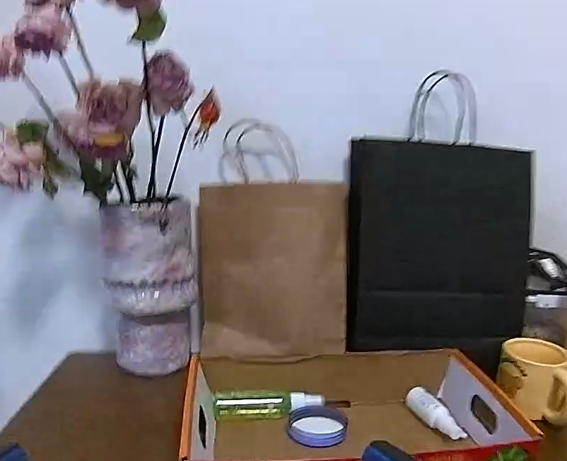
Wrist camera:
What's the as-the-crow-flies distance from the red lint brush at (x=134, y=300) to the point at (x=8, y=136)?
no red lint brush visible
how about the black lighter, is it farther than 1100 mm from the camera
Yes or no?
black lighter not visible
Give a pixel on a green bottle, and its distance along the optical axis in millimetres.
(x=252, y=405), 580 mm
